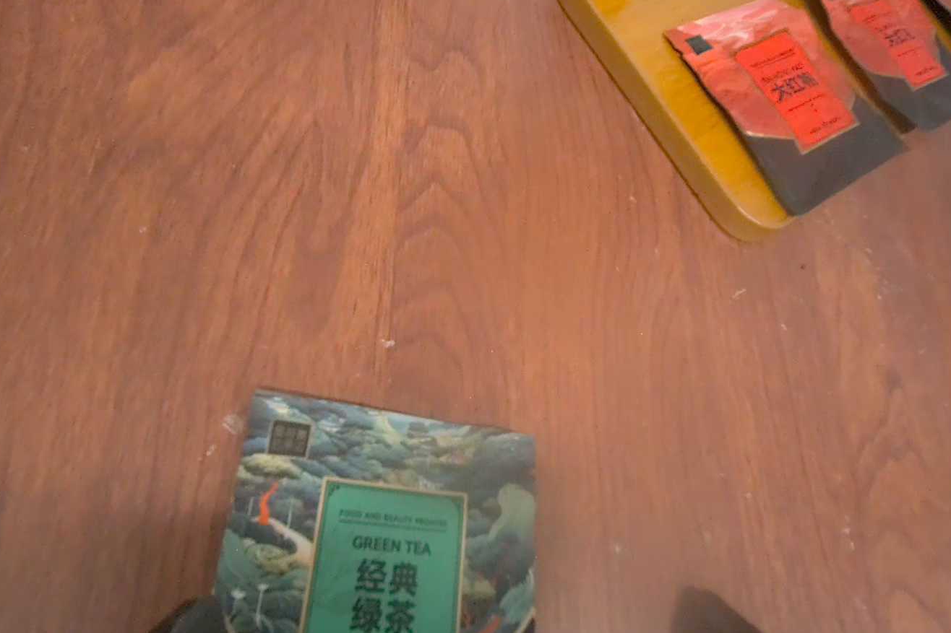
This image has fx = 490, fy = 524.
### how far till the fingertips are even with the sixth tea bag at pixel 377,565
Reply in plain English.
Moving straight along its axis, the tool tip reaches the level of the sixth tea bag at pixel 377,565 after 0.9 inches.

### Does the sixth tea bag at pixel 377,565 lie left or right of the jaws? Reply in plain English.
In the photo, the sixth tea bag at pixel 377,565 is found to the left of the gripper.

